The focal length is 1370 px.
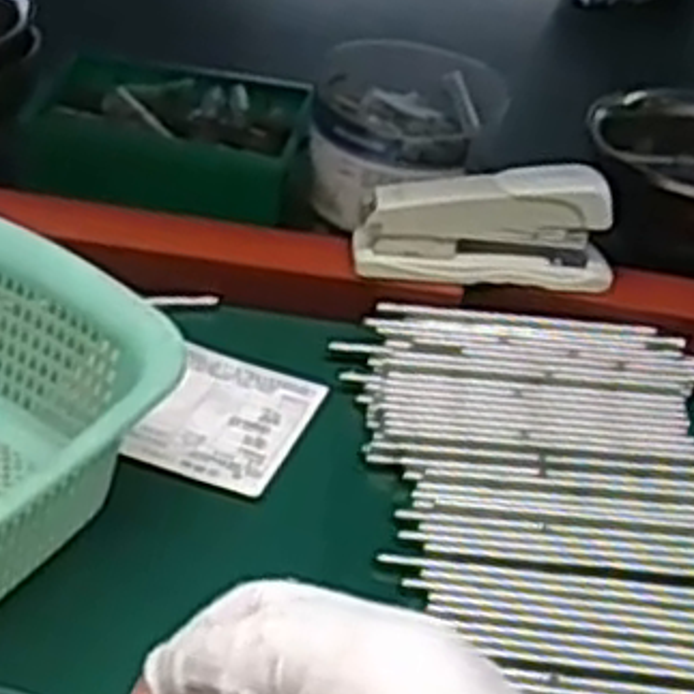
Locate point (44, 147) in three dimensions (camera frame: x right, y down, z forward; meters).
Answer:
(-0.159, -0.105, 0.713)

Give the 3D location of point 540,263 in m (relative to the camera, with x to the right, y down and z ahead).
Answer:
(0.094, -0.041, 0.671)

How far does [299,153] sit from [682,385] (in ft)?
0.750

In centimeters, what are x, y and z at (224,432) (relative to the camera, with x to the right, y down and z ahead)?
(-5.2, 3.7, 58.4)

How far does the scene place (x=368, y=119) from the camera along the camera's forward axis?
69.4 cm

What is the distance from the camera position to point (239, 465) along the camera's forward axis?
1.868ft

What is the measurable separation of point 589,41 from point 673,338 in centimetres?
56.9

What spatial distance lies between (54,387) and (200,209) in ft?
0.543

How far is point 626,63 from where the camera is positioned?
1.166m

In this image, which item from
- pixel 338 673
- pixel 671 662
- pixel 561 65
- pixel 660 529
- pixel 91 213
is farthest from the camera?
pixel 561 65

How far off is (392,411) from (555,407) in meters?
0.074

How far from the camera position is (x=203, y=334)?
651 millimetres

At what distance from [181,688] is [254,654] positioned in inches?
0.77

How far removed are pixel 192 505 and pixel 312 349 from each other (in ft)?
0.401

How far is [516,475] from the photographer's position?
1.888 ft

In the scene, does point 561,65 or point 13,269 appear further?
point 561,65

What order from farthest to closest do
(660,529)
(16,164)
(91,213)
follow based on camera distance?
(16,164), (91,213), (660,529)

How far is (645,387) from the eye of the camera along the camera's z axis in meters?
0.625

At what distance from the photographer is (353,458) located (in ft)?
1.908

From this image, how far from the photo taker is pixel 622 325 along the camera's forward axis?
2.200 ft

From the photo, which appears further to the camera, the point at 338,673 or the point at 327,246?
the point at 327,246

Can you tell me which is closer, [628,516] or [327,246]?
[628,516]

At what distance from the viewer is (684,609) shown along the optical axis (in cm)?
53.0
